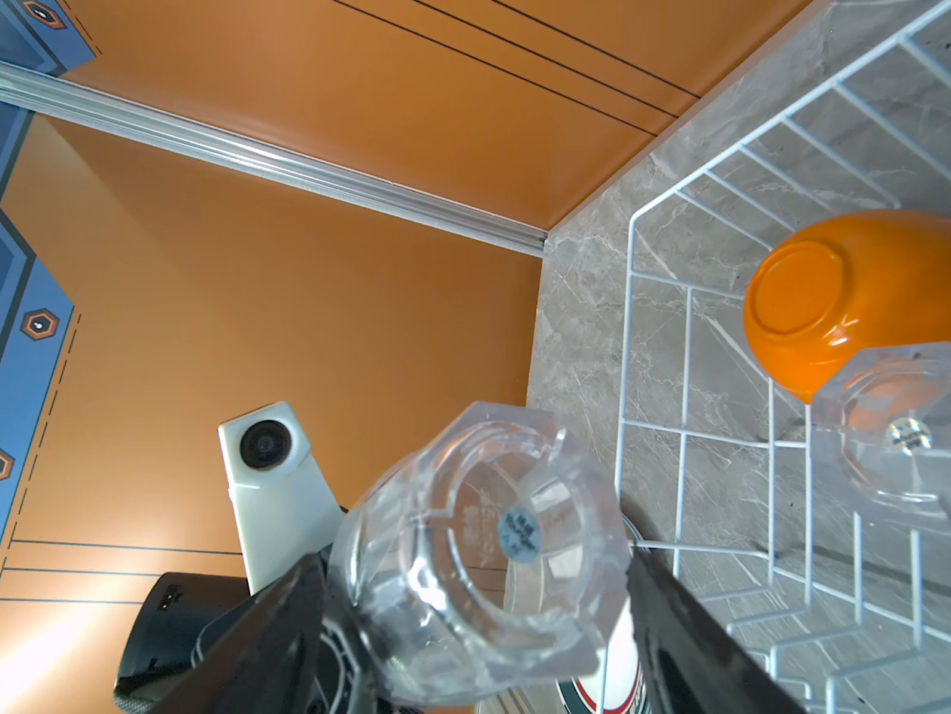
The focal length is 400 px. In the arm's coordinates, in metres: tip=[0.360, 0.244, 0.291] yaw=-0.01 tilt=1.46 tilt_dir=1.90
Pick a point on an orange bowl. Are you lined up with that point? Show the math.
Orange bowl: at (877, 278)
Where the gripper would land if it went straight down: (554, 581)
Gap right in the picture ≈ 0.047 m
Gap up in the picture ≈ 0.130 m
Picture right, in the arm's axes = (cos(yaw), sin(yaw)) = (cos(-0.01), sin(-0.01)) = (1.000, -0.010)
Picture up, in the arm's axes = (-sin(yaw), cos(yaw)) = (0.010, 1.000)
Move = gap right × picture right + gap up × picture up = 0.047 × (1.000, -0.010) + 0.130 × (0.010, 1.000) = (0.048, 0.130) m
Target = tip + move = (0.360, 0.244) + (0.048, 0.130) = (0.408, 0.374) m
Length of the move = √(0.048² + 0.130²) = 0.139 m
Lined up (within 0.02 m)? 0.139 ≥ 0.02, so no
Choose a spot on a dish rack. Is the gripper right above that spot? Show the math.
Dish rack: at (873, 630)
Where the gripper would land if it went straight down: (554, 581)
Gap right in the picture ≈ -0.086 m, ignoring height (the point only appears right of the landing spot because of the viewpoint)
Gap up in the picture ≈ 0.015 m, ignoring height (the point only appears below the landing spot because of the viewpoint)
Picture right, in the arm's axes = (cos(yaw), sin(yaw)) = (cos(-0.01), sin(-0.01)) = (1.000, -0.010)
Picture up, in the arm's axes = (-sin(yaw), cos(yaw)) = (0.010, 1.000)
Move = gap right × picture right + gap up × picture up = -0.086 × (1.000, -0.010) + 0.015 × (0.010, 1.000) = (-0.086, 0.016) m
Target = tip + move = (0.360, 0.244) + (-0.086, 0.016) = (0.274, 0.260) m
Length of the move = √((-0.086)² + 0.016²) = 0.087 m
Lined up (within 0.02 m)? 0.087 ≥ 0.02, so no
